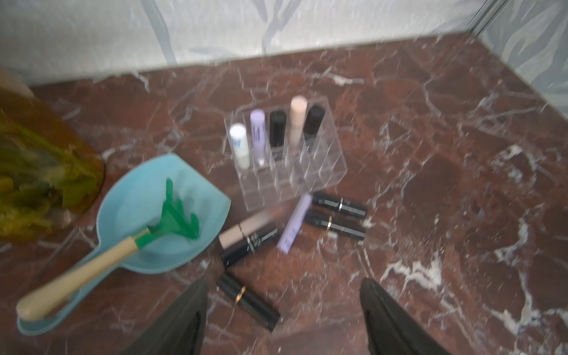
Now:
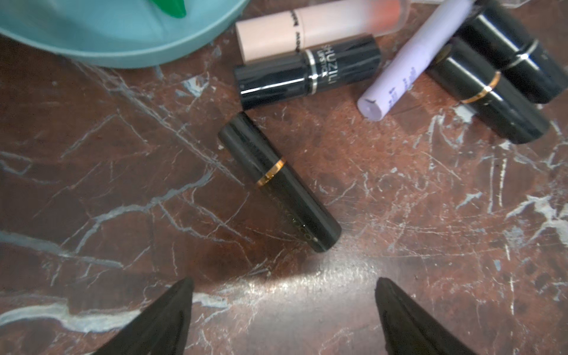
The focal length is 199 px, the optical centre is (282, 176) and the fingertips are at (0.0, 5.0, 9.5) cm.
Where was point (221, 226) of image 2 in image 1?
[222, 334]
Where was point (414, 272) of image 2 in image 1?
[337, 333]
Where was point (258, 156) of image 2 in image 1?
[234, 288]
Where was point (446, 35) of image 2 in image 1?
[305, 210]
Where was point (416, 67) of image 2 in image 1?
[294, 227]
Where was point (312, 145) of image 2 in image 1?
[261, 274]
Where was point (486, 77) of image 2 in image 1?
[326, 220]
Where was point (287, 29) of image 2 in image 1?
[238, 232]
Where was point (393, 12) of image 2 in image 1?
[278, 210]
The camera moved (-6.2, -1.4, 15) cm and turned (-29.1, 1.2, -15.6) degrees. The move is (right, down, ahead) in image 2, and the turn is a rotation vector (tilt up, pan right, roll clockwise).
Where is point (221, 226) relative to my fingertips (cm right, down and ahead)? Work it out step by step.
Match in image 1: (222, 334)
Lens distortion: small, but non-square pixels can throw off triangulation
Depth ≈ 11.3 cm
Right of the camera = (x - centre x) * depth / focal length = (221 - 282) * 11.3 / 199 = -3.5 cm
Down from the camera = (y - centre y) * depth / focal length = (226 - 176) * 11.3 / 199 = 2.8 cm
From the fingertips = (right, down, depth) - fingertips = (-3.5, 2.8, 11.3) - (0.0, 5.0, 9.5) = (-3.5, -2.2, 1.8) cm
Between the fingers? no
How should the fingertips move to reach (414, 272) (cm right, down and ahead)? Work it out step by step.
Match in image 1: (337, 333)
Lens distortion: small
Without the rotation = (337, 333) rotated by (29.1, -1.2, 15.6) degrees = (299, 215)
Disparity in x = 299 - 414 = -115 px
Pixels from centre = 299 - 282 = 17 px
Depth = (focal length * move right - pixels from centre * move ahead) / disparity = (199 * (-6.2) - 17 * 15) / (-115) = (-1233.8 - 255) / (-115) = -1488.8 / (-115) = 12.9 cm
Right of the camera ≈ 8.6 cm
Down from the camera ≈ 5.8 cm
From the fingertips = (right, down, depth) - fingertips = (8.6, 5.8, 12.9) - (0.0, 5.0, 9.5) = (8.6, 0.8, 3.4) cm
Between the fingers? no
